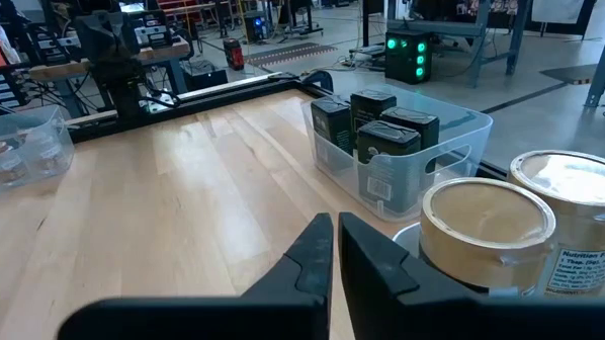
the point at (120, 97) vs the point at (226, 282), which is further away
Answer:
The more distant is the point at (120, 97).
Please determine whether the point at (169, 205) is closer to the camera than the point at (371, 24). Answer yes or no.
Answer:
Yes
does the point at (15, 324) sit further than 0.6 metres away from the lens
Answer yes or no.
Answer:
No
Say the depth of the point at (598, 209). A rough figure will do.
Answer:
0.16 metres, roughly.
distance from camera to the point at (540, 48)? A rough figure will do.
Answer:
Depth: 4.21 metres.
